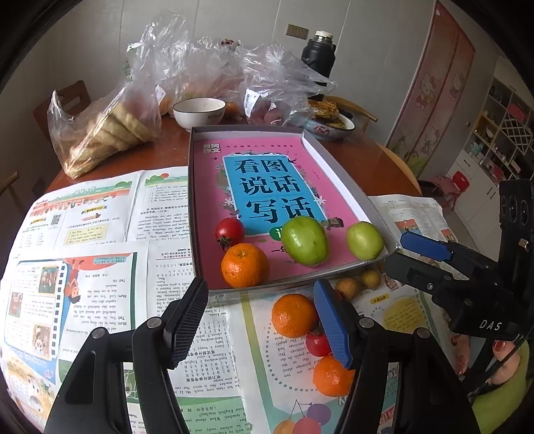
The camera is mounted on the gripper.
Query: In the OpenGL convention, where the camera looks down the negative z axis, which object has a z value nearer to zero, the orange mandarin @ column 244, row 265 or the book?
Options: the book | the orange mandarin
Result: the orange mandarin
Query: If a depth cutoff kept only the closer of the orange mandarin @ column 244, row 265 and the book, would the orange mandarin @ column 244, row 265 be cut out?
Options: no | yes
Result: no
